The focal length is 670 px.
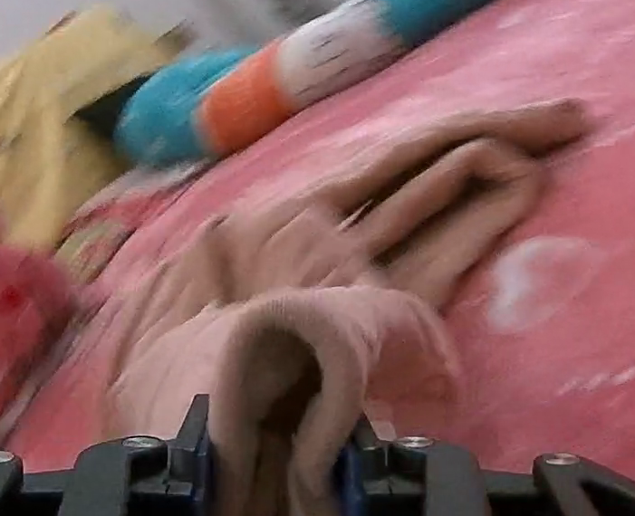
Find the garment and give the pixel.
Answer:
(301, 364)

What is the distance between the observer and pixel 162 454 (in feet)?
0.310

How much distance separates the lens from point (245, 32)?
252.5 centimetres

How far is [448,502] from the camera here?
0.079 meters

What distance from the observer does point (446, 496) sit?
80mm
